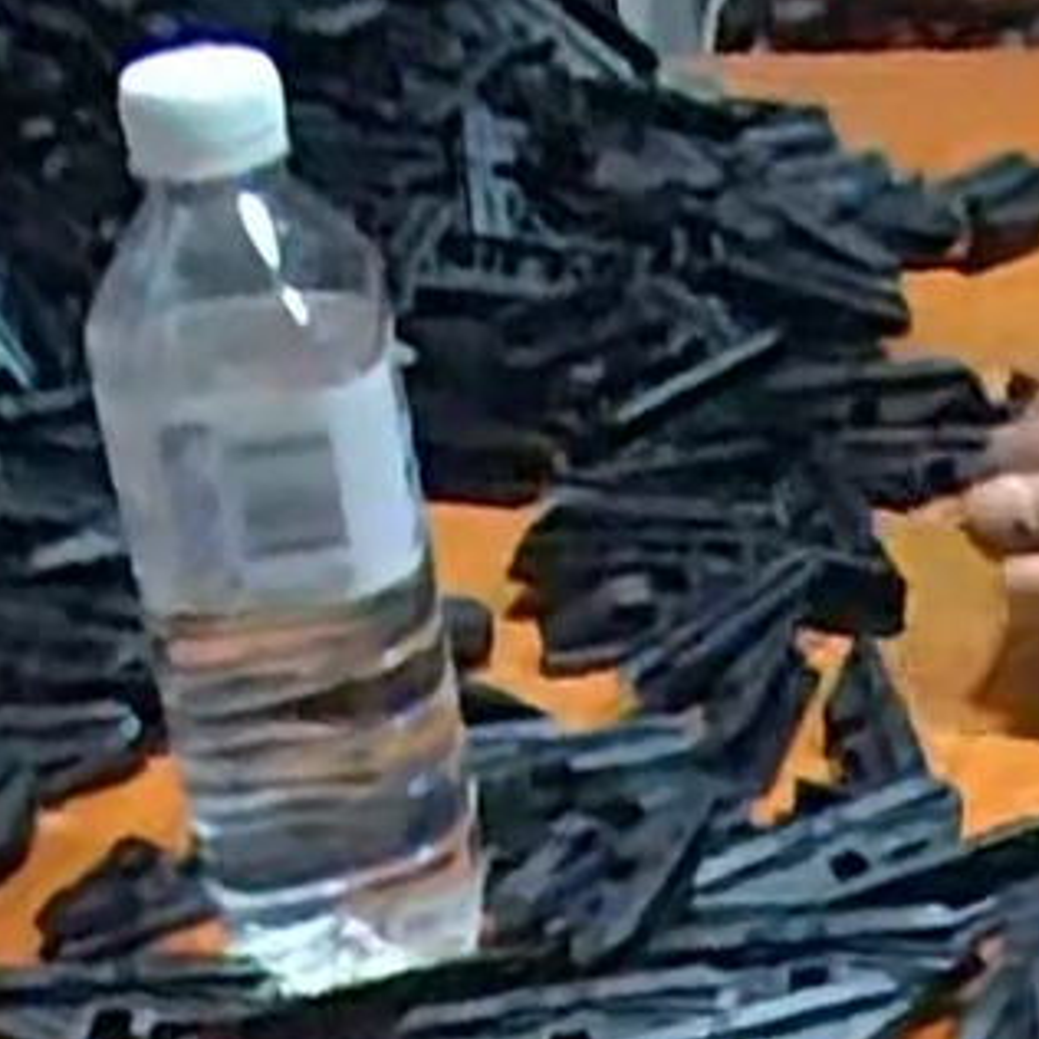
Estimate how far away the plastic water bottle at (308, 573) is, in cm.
54.8
